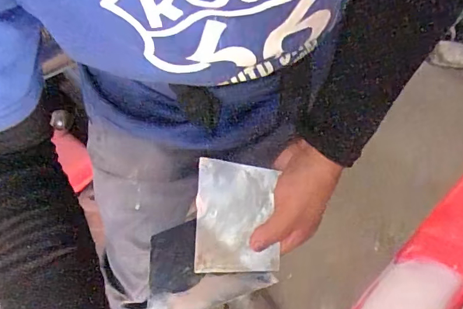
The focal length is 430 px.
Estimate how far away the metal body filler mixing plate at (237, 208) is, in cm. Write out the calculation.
Opposite edges: (234, 162), (234, 273)
Physical size ≈ 11.6 cm
Size in the image = 273 - 162 = 111 px
Distance = focal length * physical size / size in the image = 430 * 11.6 / 111 = 44.9 cm
